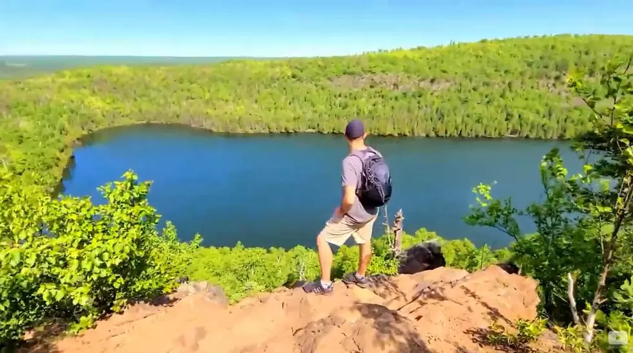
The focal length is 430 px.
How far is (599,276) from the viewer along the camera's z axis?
4.16 metres

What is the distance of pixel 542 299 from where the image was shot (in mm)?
4711

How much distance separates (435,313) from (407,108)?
58.6m

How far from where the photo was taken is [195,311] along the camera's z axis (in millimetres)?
4438

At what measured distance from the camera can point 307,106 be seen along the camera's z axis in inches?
2603

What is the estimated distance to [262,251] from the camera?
1886cm

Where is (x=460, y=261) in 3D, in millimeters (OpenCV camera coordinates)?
(5653, 3326, 16812)

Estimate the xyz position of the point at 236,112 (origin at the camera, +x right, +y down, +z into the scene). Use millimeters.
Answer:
(-11762, -9381, 63312)

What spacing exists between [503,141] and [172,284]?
4864 centimetres

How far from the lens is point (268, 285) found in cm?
1529

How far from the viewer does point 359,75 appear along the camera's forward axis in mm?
77438

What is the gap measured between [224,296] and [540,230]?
4022 millimetres

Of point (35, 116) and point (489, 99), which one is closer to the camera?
point (35, 116)

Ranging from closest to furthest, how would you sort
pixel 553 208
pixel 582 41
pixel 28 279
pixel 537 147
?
1. pixel 28 279
2. pixel 553 208
3. pixel 537 147
4. pixel 582 41

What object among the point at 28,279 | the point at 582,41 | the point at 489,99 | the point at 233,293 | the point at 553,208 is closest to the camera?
the point at 28,279

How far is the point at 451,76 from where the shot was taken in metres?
71.9

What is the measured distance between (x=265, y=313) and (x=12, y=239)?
247 centimetres

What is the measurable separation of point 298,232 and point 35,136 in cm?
2754

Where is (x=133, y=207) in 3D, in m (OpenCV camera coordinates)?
(-1.82, 0.31, 4.27)

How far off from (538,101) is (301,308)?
6195cm

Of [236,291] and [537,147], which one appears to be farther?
[537,147]

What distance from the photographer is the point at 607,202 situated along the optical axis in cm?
291
